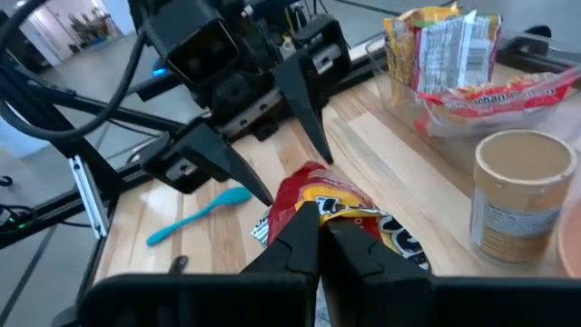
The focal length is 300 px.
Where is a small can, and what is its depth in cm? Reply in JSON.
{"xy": [525, 163], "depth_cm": 22.4}
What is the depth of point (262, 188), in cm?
18.9
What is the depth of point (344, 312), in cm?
7.1
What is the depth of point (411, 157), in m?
0.40
